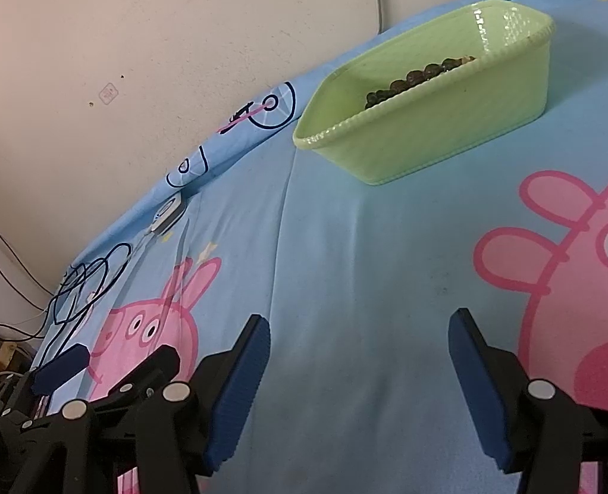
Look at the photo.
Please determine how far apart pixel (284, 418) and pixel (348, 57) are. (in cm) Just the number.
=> 39.8
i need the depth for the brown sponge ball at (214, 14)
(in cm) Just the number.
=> not visible
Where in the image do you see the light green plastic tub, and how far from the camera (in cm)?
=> (432, 121), 17.9 centimetres
